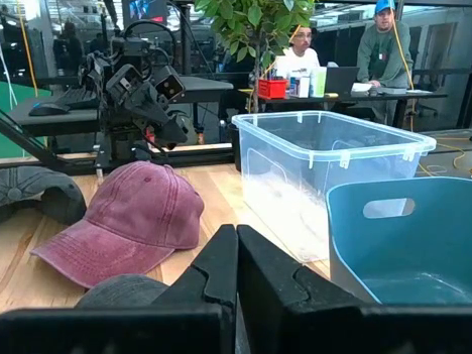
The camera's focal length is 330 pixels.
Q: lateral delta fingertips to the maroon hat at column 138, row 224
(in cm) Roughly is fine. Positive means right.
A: -10
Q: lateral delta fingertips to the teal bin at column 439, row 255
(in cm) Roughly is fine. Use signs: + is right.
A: 25
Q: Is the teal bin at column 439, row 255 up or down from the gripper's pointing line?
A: down
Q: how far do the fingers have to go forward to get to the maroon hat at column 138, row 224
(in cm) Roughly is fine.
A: 27
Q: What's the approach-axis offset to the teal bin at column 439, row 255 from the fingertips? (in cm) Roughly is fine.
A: 22
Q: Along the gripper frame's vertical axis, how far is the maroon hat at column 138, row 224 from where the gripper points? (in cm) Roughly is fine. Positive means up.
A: -14
